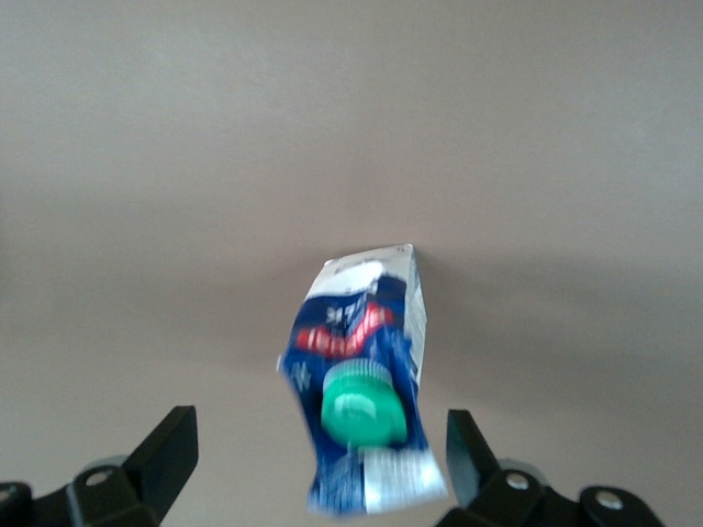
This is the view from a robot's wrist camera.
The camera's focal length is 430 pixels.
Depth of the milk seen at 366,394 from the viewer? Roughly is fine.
It's 0.16 m away.
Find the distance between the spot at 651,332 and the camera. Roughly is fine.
About 0.34 m from the camera.
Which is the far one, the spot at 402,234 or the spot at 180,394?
The spot at 180,394 is the farther one.
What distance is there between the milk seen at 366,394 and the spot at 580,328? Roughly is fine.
Just about 0.26 m.
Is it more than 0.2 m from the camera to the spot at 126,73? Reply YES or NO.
YES
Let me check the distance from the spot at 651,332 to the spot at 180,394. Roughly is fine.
That's roughly 0.42 m.
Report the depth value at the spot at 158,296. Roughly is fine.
The depth is 0.38 m.
